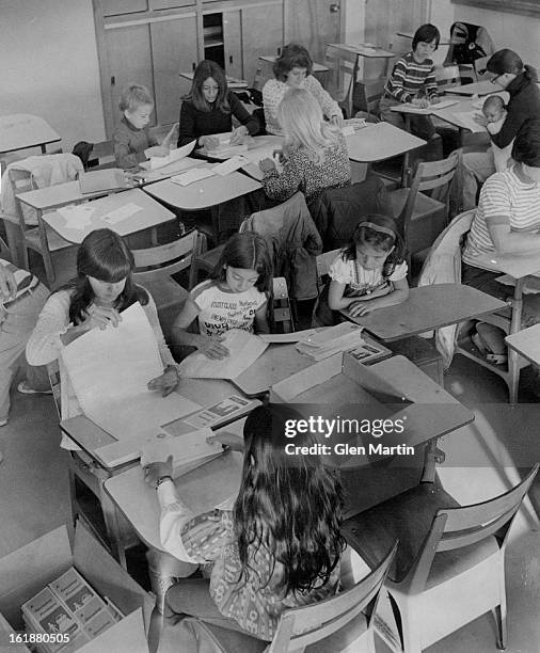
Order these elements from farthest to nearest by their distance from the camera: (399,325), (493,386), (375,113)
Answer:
(375,113) > (493,386) > (399,325)

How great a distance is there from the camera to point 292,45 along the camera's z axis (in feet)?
16.3

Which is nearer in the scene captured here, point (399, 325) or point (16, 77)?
point (399, 325)

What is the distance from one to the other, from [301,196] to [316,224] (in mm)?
243

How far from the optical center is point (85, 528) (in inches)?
85.9

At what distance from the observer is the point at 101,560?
2.12 m

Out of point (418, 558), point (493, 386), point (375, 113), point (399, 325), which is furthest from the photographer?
point (375, 113)

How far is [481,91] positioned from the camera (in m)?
5.49

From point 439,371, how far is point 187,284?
5.27 feet

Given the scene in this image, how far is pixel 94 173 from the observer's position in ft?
12.9

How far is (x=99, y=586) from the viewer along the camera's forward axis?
2.17 m

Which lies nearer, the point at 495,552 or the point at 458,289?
the point at 495,552

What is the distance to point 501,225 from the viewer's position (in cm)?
310

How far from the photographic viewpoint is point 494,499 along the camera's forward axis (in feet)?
6.18

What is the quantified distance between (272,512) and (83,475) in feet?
2.91

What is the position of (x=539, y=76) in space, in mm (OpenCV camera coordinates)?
(2183, -2027, 6688)

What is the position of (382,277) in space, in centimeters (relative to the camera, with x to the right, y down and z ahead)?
(41, -18, 304)

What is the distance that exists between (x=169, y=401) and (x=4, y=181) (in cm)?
212

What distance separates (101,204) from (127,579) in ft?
7.03

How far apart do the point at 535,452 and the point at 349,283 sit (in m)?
0.95

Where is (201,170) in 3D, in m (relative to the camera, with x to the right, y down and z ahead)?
(-0.34, -0.78, 4.13)

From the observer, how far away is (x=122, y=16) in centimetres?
632
